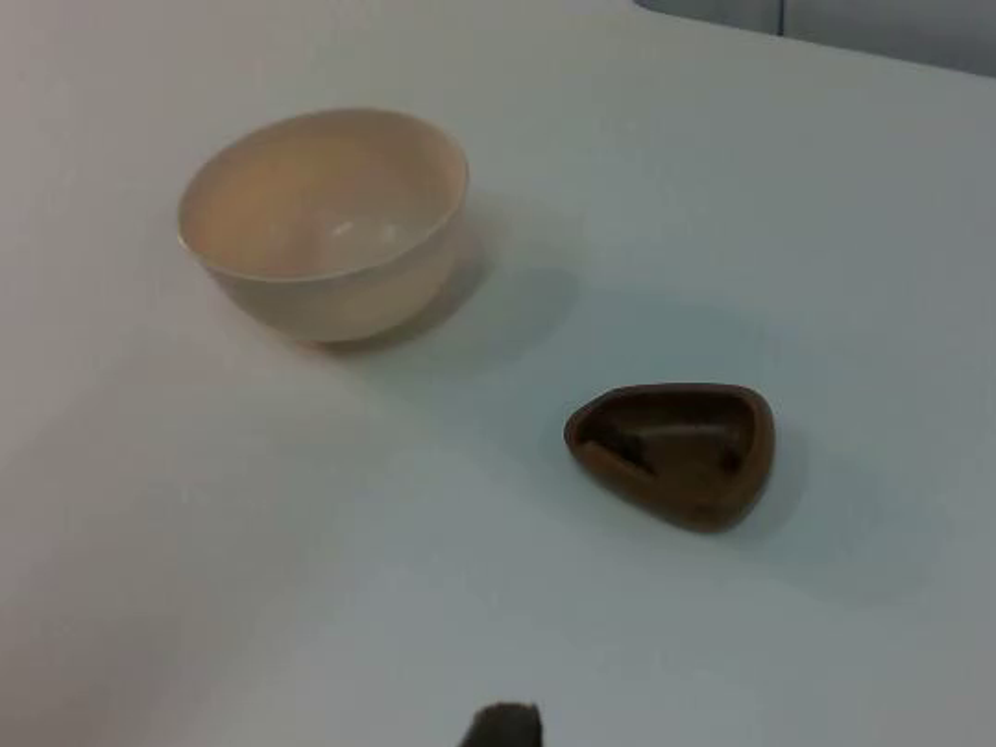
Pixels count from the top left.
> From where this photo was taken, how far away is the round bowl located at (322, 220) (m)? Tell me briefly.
Its depth is about 0.629 metres.
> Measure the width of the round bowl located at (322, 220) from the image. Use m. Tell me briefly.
0.138 metres, roughly.
